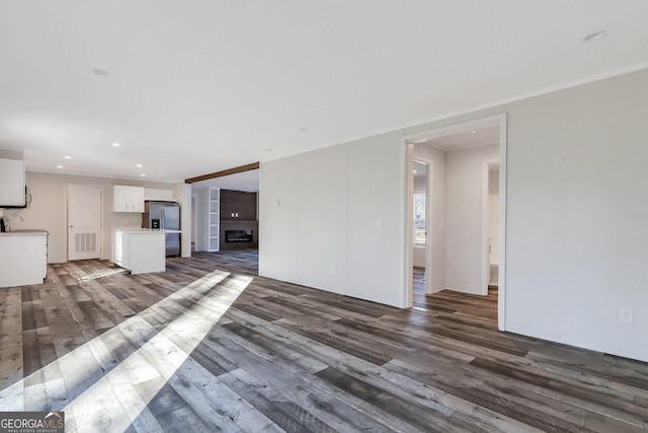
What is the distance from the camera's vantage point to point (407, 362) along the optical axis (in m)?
2.67

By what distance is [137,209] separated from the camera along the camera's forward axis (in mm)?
9391

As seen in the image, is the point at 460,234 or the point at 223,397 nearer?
the point at 223,397

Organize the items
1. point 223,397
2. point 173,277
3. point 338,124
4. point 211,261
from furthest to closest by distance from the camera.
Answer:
point 211,261, point 173,277, point 338,124, point 223,397

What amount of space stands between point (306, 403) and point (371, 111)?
10.2 feet

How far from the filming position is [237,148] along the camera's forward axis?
18.7 feet

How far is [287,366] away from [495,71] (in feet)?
10.3

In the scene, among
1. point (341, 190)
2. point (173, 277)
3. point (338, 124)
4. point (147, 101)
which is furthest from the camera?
point (173, 277)

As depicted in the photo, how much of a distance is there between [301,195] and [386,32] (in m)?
3.81

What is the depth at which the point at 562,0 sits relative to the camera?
1.87 metres

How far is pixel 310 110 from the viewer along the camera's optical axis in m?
3.74

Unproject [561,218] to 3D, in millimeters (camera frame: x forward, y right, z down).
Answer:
(3066, 2342, 20)

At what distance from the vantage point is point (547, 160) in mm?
3154

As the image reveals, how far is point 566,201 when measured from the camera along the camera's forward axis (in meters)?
3.04

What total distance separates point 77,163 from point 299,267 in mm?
5985

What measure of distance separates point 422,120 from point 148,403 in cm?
400

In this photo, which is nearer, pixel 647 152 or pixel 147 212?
pixel 647 152

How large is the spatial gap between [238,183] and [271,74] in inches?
318

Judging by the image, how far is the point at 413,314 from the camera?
13.2 feet

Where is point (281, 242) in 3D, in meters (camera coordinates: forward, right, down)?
(6.25, -0.84, 0.53)

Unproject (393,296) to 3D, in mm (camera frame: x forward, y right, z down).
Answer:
(4387, 979, 1129)

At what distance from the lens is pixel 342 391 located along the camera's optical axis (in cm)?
220

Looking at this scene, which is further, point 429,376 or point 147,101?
point 147,101
